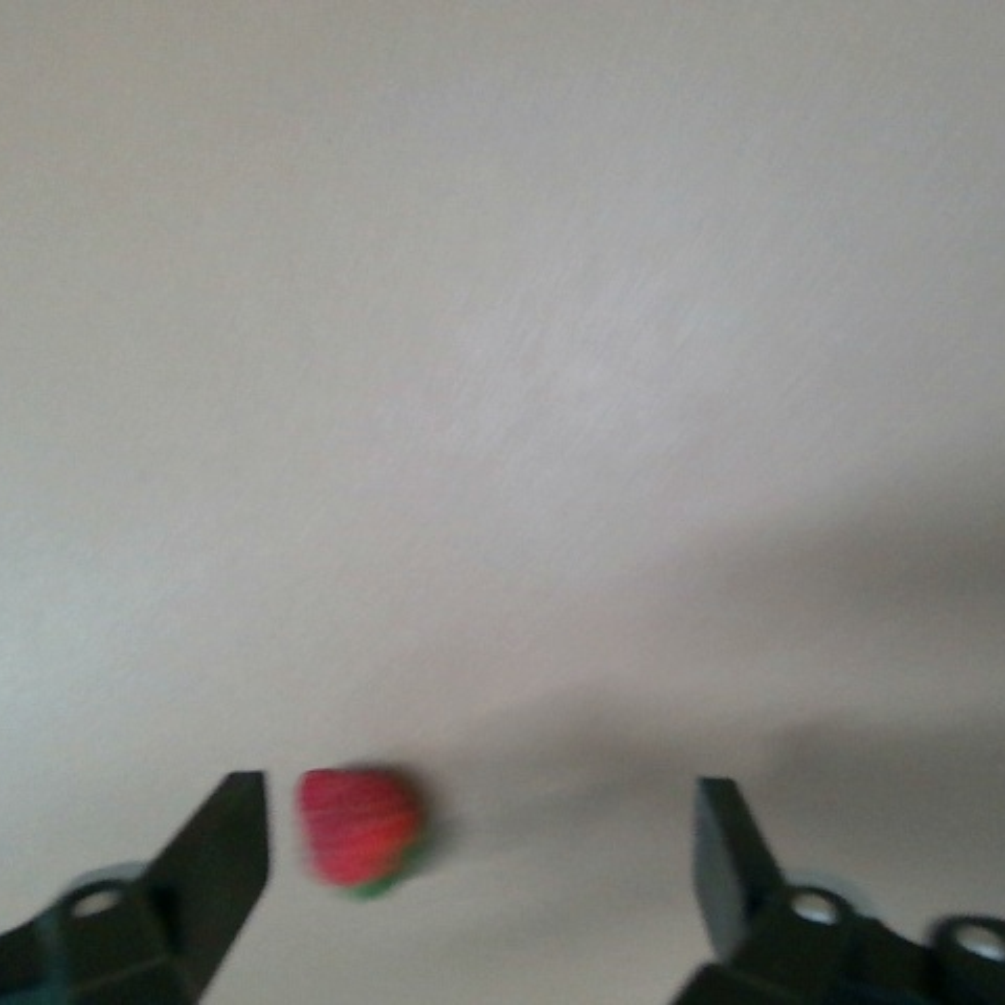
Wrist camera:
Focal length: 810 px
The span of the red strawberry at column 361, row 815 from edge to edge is 3.4 cm.
